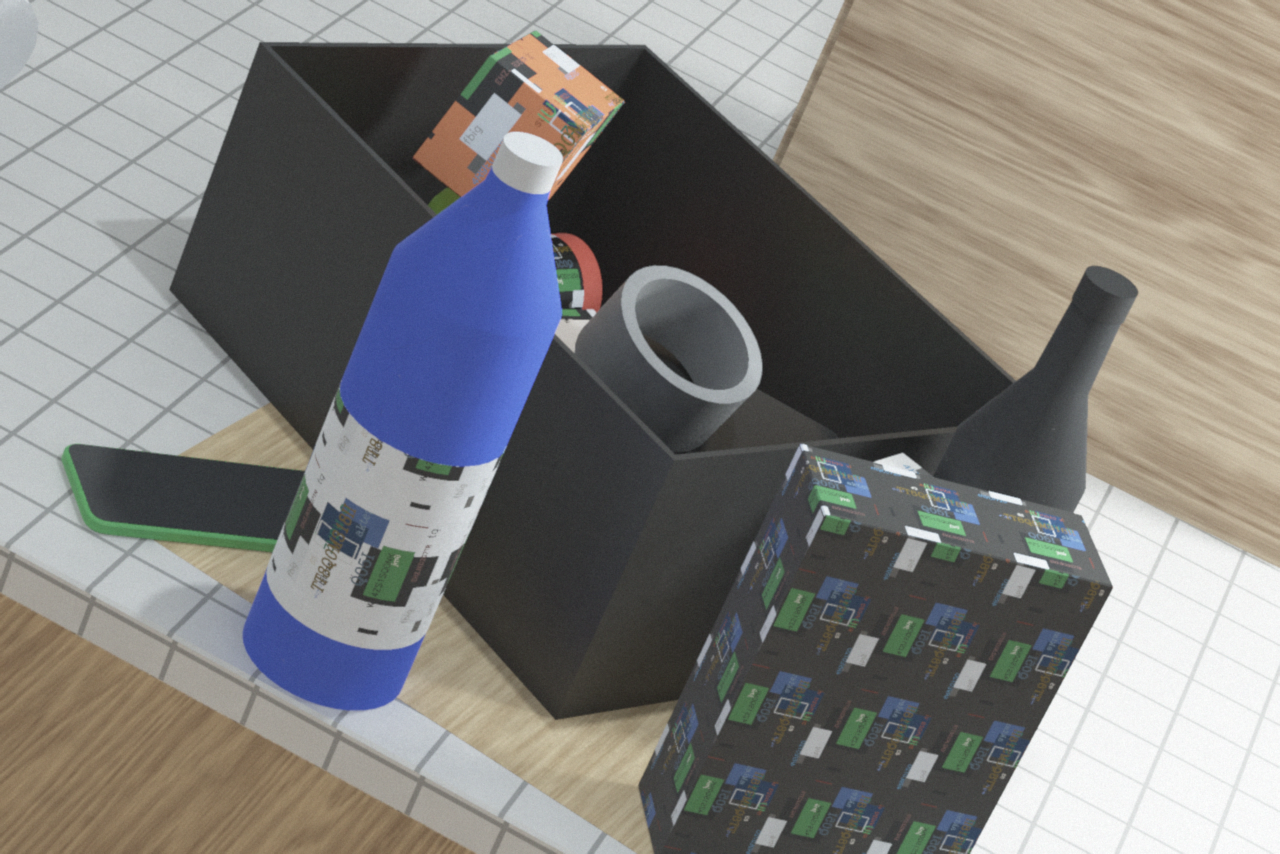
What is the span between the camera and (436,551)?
179.8 centimetres

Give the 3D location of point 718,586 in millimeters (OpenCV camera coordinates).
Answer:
(42, 85, 1918)

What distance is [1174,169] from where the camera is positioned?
7.482 feet

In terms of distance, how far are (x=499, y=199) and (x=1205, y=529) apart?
2.630 feet

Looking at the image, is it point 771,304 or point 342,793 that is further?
point 342,793

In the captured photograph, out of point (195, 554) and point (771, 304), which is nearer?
point (195, 554)

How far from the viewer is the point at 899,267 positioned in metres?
2.357

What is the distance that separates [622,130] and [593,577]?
474 mm

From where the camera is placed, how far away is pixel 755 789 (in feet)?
5.940

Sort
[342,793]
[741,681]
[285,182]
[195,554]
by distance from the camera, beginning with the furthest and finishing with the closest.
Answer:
[342,793]
[285,182]
[195,554]
[741,681]

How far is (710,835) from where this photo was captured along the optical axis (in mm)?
1822

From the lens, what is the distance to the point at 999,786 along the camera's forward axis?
72.17 inches

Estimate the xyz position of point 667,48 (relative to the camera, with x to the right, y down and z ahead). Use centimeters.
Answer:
(2.1, -28.3, 271.0)

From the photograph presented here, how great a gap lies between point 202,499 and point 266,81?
0.851ft

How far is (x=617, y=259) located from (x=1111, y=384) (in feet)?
1.106

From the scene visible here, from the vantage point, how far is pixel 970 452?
1909 mm

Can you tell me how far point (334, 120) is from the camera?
6.572 ft
